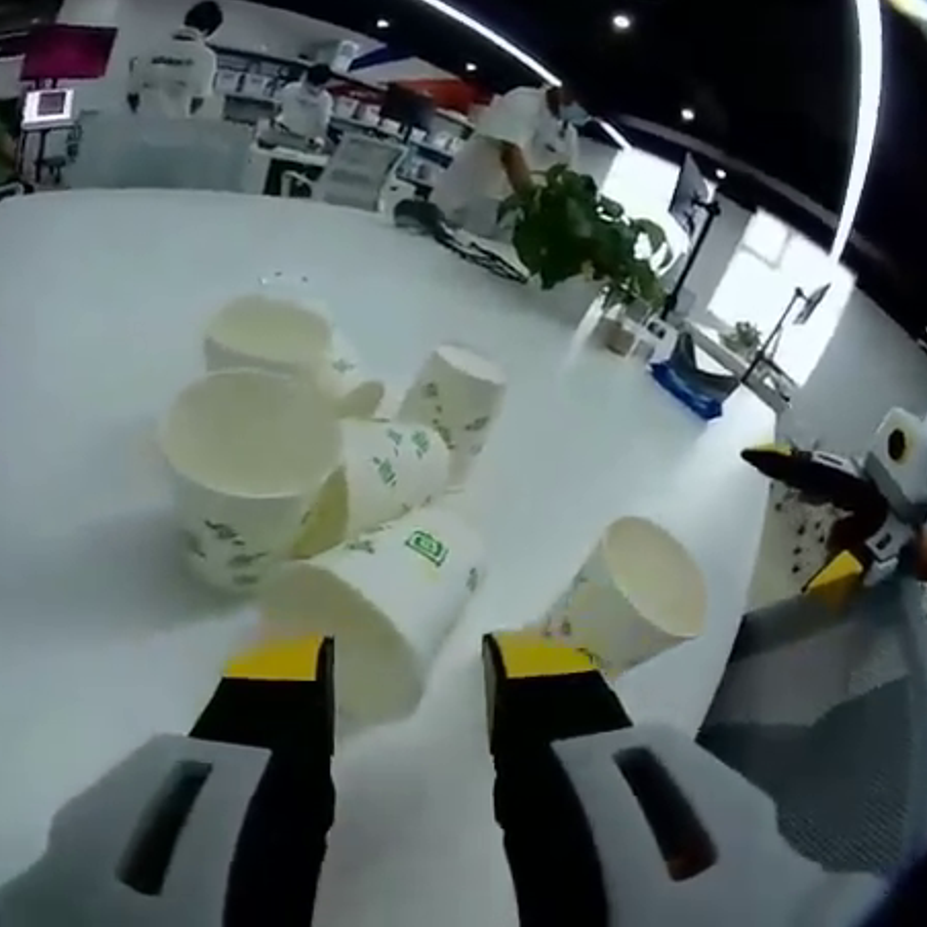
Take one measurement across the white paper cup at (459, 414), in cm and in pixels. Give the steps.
Real span ≈ 5.7 cm
Opposite edges: (412, 388), (489, 432)
Apparent span = √((489 - 412)² + (432 - 388)²) = 89 px
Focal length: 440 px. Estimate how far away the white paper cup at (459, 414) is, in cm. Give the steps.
Distance from the camera = focal length · real span / apparent span = 440 · 5.7 / 89 = 28.2 cm
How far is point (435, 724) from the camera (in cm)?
16.4
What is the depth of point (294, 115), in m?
2.755
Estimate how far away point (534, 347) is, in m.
0.626
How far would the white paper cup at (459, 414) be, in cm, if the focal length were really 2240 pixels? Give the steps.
Distance from the camera = focal length · real span / apparent span = 2240 · 5.7 / 89 = 143.5 cm
